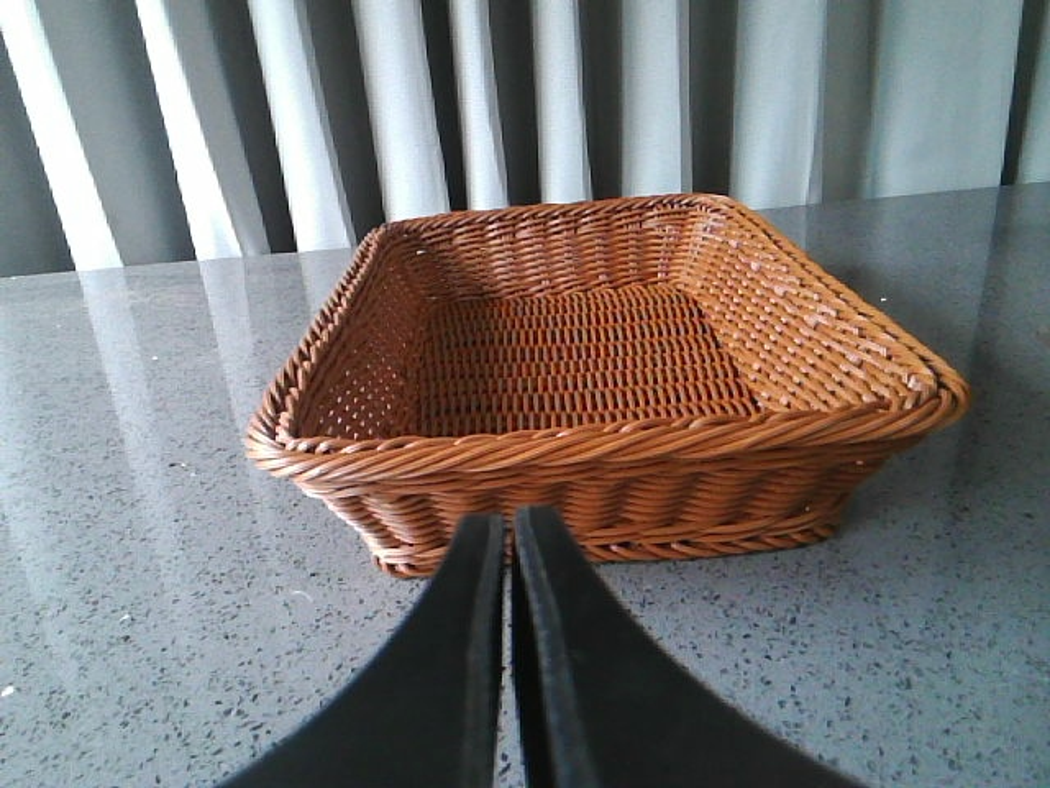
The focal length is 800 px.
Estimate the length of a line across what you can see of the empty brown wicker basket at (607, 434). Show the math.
Physical size ≈ 24.8 cm
Opposite edges: (262, 404), (943, 359)
Apparent size = sqrt((943 - 262)^2 + (404 - 359)^2) = 682 px
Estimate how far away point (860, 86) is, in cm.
76.7
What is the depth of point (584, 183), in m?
0.753
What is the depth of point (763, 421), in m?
0.260
